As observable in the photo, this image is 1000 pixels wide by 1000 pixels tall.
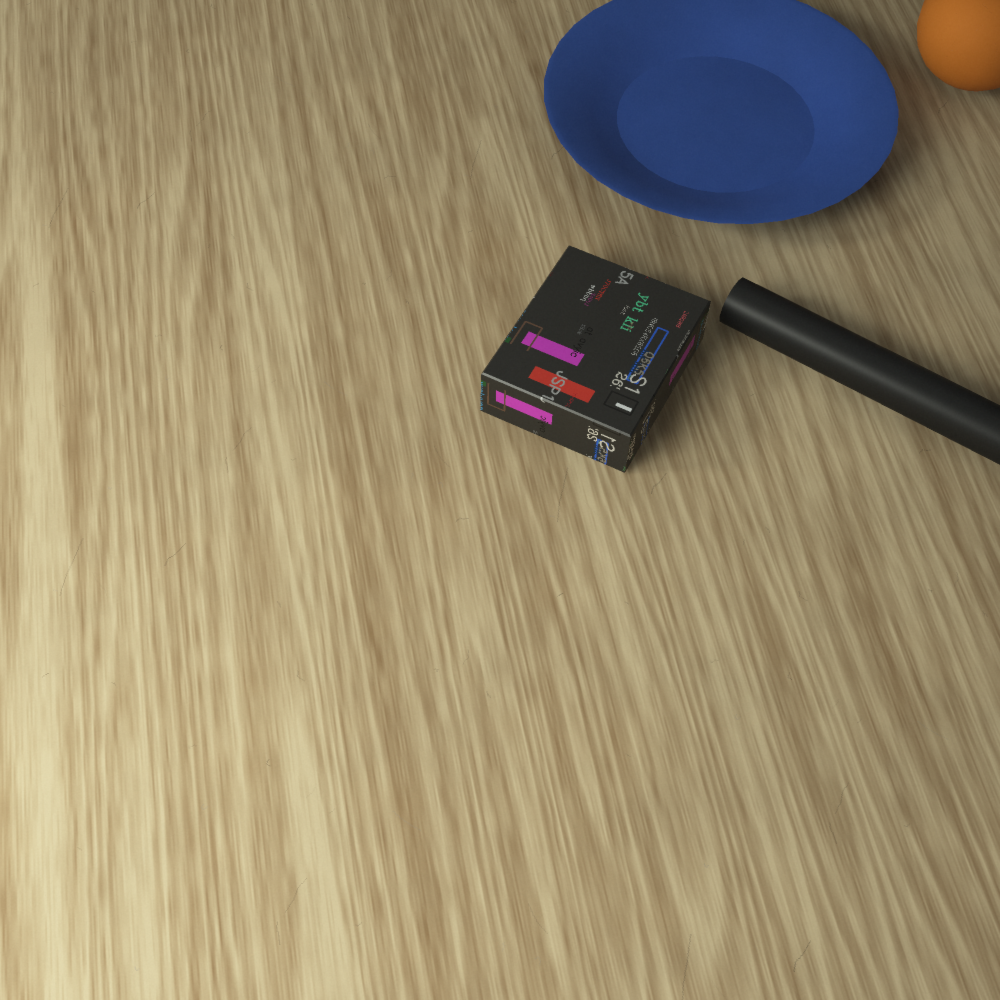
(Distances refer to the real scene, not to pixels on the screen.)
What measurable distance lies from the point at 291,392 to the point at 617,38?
298 millimetres

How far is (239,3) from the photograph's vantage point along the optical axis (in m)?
0.873

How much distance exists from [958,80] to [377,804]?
20.40 inches

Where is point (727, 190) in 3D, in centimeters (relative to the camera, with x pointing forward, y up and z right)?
(79.0, 16.5, 12.2)

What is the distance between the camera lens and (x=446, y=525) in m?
0.673

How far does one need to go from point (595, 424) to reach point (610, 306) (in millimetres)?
70

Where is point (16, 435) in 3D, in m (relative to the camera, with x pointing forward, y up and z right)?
(0.695, 0.030, -0.227)

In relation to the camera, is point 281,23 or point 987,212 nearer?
point 987,212

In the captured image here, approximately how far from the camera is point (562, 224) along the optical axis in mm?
779

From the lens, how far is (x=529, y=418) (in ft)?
2.277

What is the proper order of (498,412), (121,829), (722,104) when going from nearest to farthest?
(121,829) < (498,412) < (722,104)

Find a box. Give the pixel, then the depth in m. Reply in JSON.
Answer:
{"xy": [594, 357], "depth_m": 0.691}

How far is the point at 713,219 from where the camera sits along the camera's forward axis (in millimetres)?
752

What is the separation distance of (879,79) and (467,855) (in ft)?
1.610

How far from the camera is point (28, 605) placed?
0.645 meters

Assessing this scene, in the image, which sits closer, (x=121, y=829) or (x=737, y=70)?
(x=121, y=829)

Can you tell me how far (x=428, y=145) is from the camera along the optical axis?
810 millimetres

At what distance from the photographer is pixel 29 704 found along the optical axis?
619 mm
